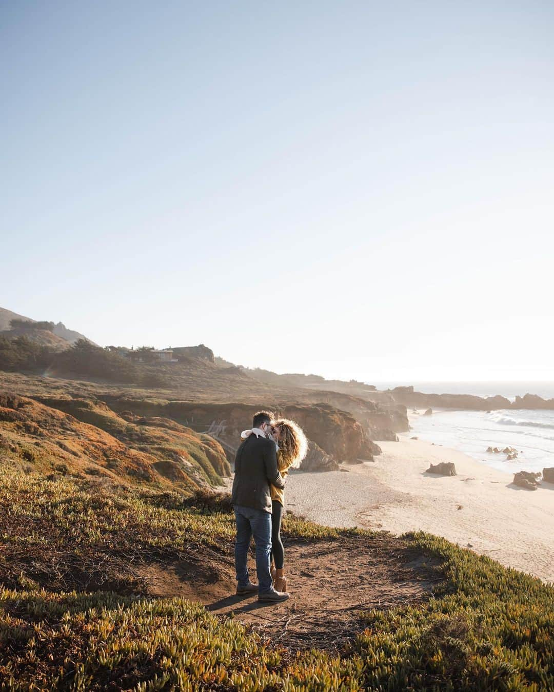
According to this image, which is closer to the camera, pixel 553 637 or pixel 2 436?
pixel 553 637

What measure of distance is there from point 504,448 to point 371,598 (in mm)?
56924

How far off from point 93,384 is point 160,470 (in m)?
40.1

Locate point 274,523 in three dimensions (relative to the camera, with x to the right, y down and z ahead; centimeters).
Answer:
(-4, 263, 621)

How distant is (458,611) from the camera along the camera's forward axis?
531cm

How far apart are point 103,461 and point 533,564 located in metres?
18.4

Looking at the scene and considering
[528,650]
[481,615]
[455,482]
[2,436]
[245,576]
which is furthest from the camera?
[455,482]

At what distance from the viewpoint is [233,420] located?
4106cm

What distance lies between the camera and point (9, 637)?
367cm

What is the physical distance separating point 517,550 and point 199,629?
64.4 feet

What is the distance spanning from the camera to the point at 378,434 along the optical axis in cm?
6278

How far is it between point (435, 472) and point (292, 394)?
39.1 meters

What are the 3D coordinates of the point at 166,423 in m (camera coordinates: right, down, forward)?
(-8.73, 6.12, 33.22)

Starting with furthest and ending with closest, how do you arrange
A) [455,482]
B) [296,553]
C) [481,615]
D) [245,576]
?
1. [455,482]
2. [296,553]
3. [245,576]
4. [481,615]

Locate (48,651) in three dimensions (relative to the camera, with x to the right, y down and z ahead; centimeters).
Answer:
(-192, 258, 353)

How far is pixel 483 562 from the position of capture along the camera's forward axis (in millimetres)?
8266

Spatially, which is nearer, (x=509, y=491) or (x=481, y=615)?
(x=481, y=615)

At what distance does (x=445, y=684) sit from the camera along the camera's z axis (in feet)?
11.4

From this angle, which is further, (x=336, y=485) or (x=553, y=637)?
(x=336, y=485)

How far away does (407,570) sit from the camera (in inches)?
310

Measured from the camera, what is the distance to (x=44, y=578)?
596cm

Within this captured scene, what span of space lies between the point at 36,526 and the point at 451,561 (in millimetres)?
7691

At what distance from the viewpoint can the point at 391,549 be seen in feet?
30.6
